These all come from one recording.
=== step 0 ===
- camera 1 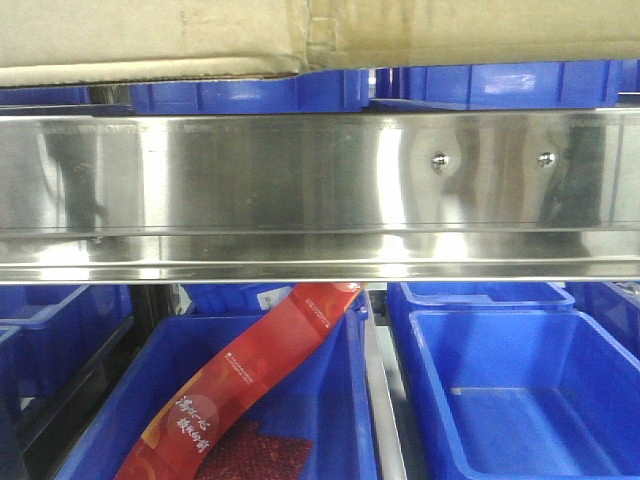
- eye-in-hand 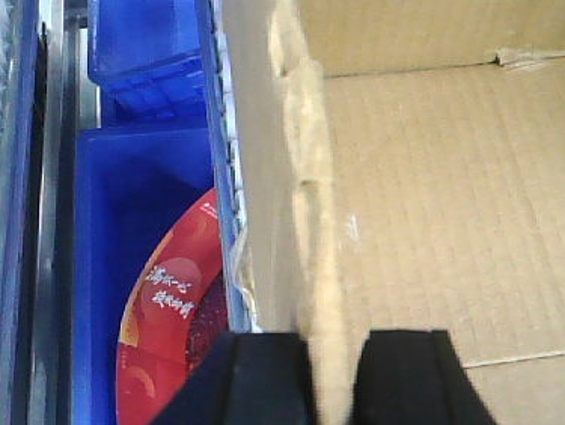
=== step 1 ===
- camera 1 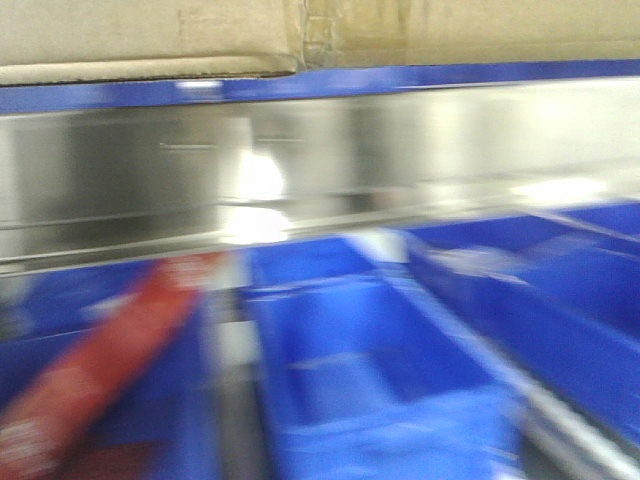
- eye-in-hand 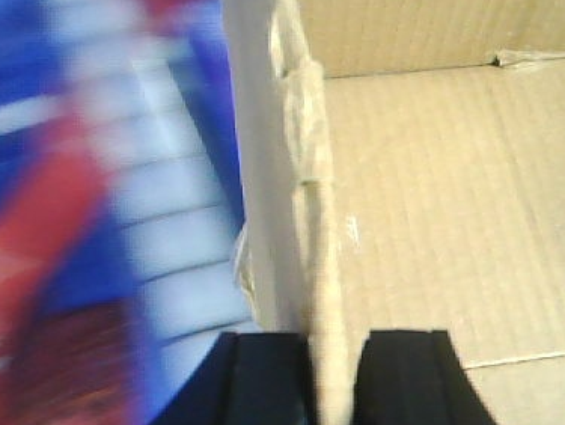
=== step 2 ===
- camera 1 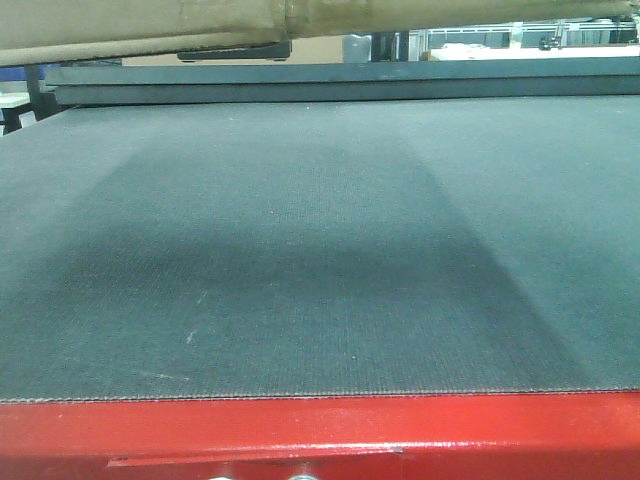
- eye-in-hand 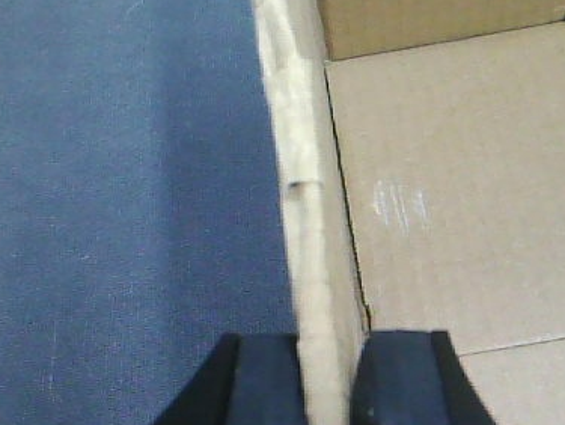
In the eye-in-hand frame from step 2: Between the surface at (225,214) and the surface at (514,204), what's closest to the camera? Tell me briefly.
The surface at (514,204) is closer to the camera.
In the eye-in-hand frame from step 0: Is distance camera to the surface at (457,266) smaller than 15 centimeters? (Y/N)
N
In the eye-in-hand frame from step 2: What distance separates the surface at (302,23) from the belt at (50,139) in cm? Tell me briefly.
approx 48.1 centimeters
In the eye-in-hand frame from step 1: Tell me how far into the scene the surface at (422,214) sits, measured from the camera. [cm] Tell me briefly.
Roughly 32.5 centimeters from the viewpoint.
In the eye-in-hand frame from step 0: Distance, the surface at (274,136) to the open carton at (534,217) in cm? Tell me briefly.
The distance is about 23.5 centimeters.
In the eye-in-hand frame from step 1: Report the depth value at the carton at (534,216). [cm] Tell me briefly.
Looks like 32.8 centimeters.
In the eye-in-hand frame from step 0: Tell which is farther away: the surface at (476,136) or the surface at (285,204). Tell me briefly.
The more distant is the surface at (476,136).
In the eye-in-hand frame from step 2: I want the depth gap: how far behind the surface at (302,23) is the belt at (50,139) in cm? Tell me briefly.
The belt at (50,139) sits 44.7 centimeters further back.
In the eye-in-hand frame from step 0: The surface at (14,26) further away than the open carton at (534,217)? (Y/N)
Y
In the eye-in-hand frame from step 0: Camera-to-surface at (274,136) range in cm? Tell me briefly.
The surface at (274,136) sits about 12.6 centimeters away.
